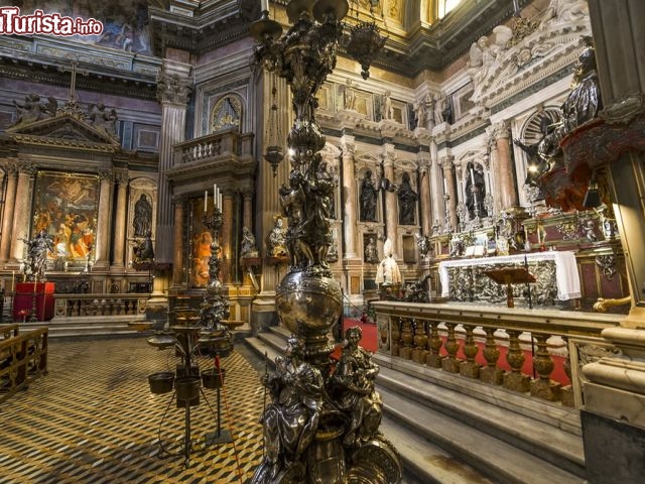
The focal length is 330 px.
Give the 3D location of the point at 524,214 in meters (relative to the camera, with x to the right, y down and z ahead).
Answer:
(5.85, -0.80, 9.73)

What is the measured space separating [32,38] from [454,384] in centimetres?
2053

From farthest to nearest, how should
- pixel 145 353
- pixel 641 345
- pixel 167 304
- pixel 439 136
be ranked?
pixel 439 136
pixel 167 304
pixel 145 353
pixel 641 345

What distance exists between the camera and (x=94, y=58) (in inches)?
588

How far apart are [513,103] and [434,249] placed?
18.2ft

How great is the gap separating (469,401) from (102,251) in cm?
1515

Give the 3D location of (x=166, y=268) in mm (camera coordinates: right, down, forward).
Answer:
(-4828, 828, 10090)

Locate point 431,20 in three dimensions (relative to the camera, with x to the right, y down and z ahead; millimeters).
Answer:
(4548, -9234, 13904)

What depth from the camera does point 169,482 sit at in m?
2.32

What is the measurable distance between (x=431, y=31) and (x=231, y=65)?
8.42 m

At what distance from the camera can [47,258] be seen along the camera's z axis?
12803 millimetres

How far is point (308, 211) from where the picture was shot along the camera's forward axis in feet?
6.55

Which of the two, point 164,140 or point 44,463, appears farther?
point 164,140

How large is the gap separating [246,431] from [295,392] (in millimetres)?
1765

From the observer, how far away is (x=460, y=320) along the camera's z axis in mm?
3064

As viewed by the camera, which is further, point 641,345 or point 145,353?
point 145,353

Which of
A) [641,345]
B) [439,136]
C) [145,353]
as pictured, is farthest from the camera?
[439,136]

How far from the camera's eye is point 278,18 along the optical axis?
10.5 metres

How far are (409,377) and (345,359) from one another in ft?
6.04

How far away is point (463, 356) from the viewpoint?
14.0 ft

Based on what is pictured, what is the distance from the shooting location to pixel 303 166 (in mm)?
2050

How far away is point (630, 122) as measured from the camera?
1761mm

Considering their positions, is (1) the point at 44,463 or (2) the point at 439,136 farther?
(2) the point at 439,136
